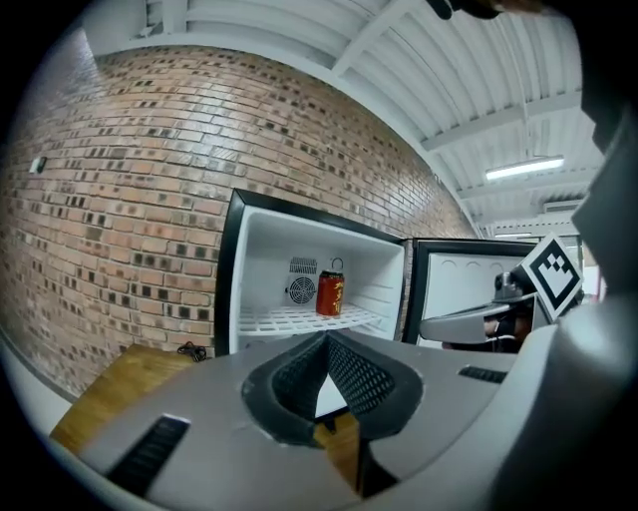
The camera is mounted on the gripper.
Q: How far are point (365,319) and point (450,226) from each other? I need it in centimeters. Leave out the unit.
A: 230.8
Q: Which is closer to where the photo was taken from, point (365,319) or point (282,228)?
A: point (282,228)
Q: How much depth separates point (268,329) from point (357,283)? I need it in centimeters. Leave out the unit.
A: 24.3
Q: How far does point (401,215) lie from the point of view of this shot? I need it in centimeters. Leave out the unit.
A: 107.3
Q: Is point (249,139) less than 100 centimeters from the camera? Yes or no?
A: Yes
